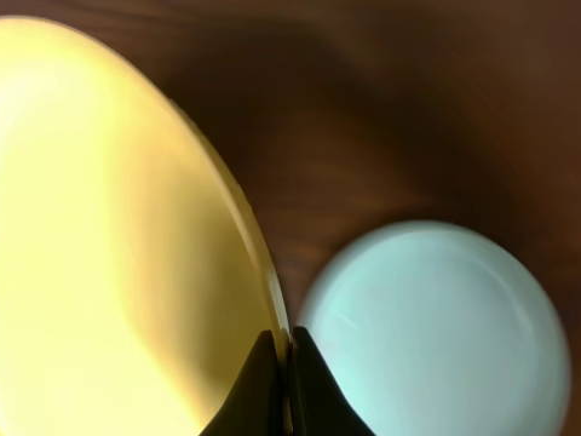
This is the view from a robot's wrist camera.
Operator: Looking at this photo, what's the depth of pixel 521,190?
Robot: 320 millimeters or so.
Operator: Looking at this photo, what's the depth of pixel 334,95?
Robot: 324 millimeters or so.
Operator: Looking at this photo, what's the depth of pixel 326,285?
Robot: 297 millimeters or so.
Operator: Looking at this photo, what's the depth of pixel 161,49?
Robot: 322 millimeters or so.
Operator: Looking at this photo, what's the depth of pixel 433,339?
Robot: 297 millimeters or so.
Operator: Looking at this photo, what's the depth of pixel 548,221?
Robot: 318 millimeters or so.
